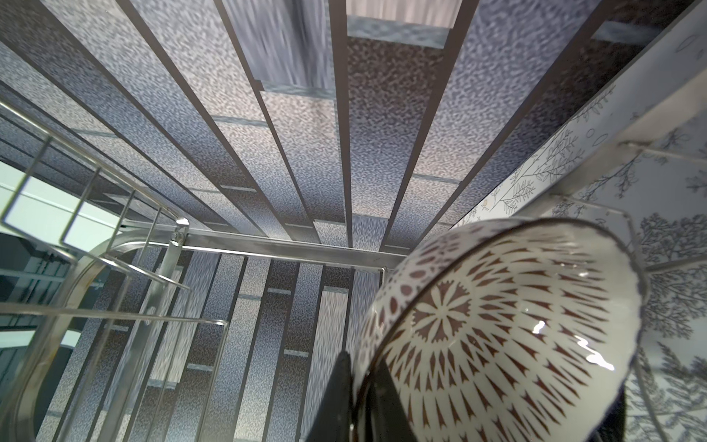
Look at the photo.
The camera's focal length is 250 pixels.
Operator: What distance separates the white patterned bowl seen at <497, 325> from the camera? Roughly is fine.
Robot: 134 millimetres
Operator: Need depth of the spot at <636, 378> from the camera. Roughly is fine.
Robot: 135 millimetres
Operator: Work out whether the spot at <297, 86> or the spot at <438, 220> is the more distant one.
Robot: The spot at <438, 220>
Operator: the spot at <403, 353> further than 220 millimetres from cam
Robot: Nope
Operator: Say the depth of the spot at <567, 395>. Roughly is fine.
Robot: 115 millimetres
